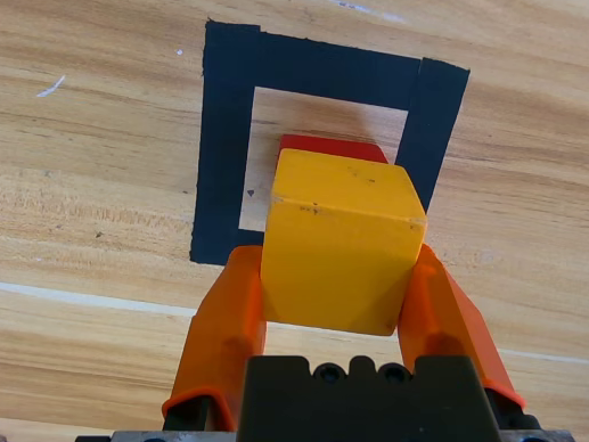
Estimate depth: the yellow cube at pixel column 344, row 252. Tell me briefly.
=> 116 mm from the camera.
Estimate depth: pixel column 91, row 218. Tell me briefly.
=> 201 mm from the camera.
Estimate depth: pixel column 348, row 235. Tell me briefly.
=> 115 mm from the camera.
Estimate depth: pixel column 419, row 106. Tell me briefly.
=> 179 mm from the camera.
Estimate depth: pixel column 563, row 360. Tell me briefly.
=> 230 mm from the camera.
